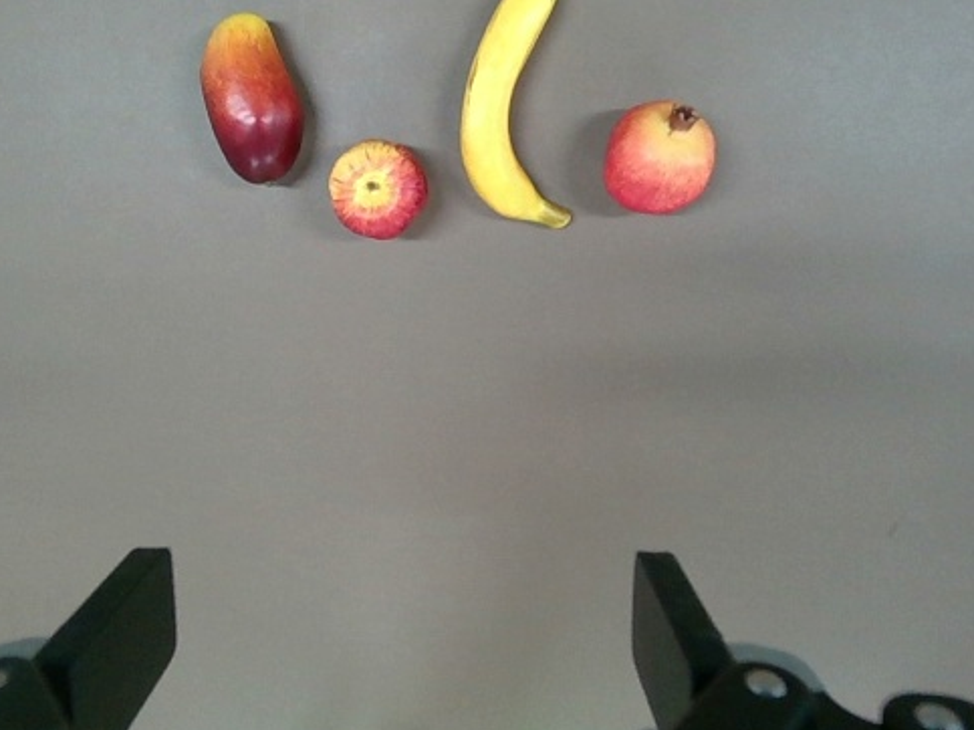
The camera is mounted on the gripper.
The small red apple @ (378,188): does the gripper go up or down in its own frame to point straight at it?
up
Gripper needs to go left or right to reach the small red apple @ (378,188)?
left
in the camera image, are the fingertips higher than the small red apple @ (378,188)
no
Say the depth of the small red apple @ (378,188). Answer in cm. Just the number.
55
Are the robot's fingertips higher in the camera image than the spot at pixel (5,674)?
yes
